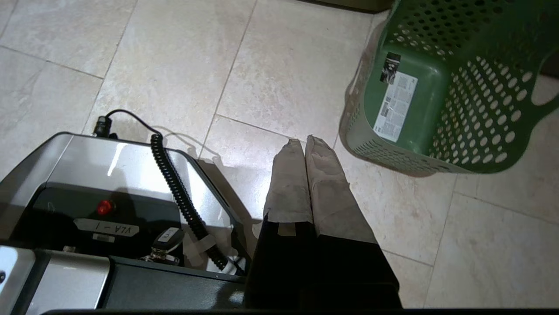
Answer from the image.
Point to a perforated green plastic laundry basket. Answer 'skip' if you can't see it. column 459, row 87
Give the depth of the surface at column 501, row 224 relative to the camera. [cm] Approximately 73.1 cm.
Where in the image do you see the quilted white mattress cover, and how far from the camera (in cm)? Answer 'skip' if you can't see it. skip
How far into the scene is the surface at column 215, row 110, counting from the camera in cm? Close to 78.6 cm.
